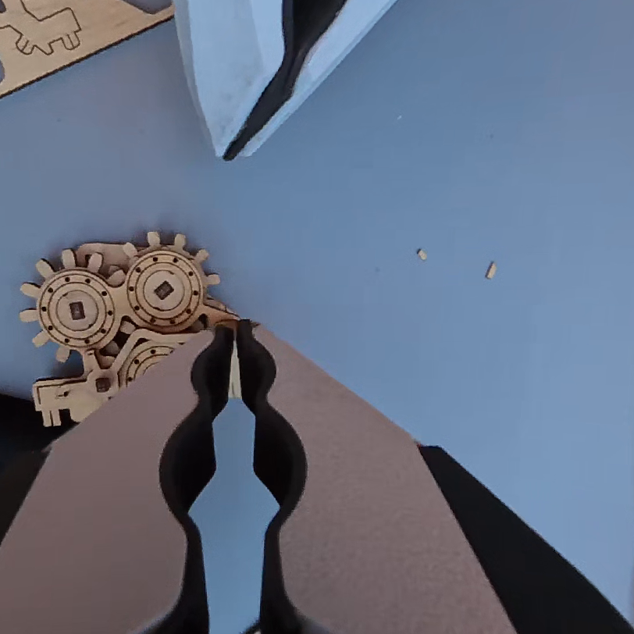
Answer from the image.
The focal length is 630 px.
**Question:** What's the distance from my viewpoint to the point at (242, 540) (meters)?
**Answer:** Approximately 0.185 m.

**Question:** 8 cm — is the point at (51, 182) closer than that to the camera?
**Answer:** nope

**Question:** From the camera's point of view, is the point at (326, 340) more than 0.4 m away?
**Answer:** nope

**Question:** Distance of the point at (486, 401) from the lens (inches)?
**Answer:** I'd say 7.7 in.

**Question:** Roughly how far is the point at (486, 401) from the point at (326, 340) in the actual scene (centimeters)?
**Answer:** Just about 5.4 cm.

